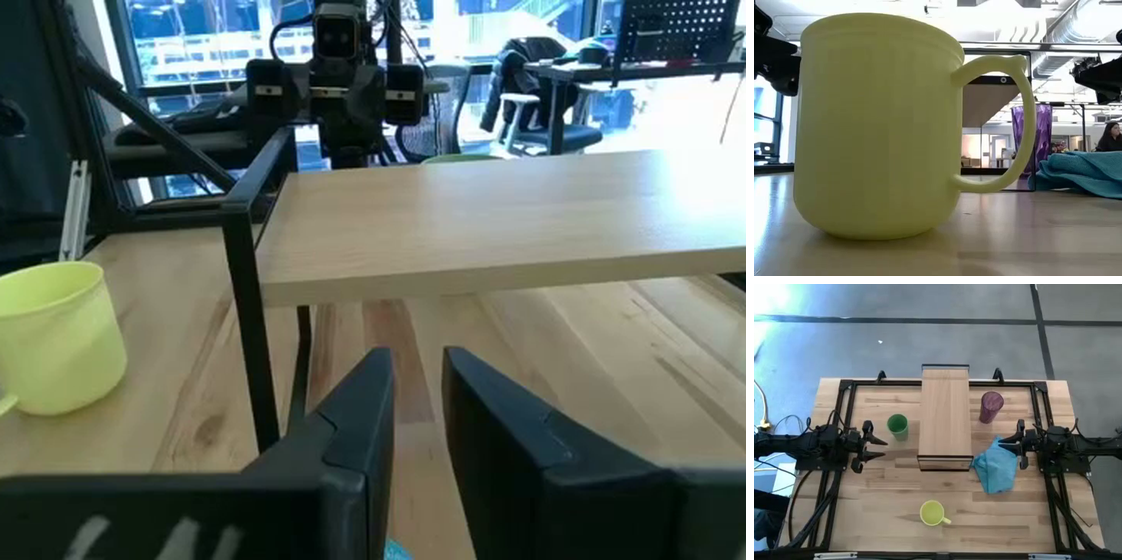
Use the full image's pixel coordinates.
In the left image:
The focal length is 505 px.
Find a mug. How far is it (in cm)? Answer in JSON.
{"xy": [40, 338], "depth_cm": 33.0}
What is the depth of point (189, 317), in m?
0.498
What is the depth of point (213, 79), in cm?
364.5
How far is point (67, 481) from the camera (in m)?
0.035
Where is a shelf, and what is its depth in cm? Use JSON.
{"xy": [551, 219], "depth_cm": 25.6}
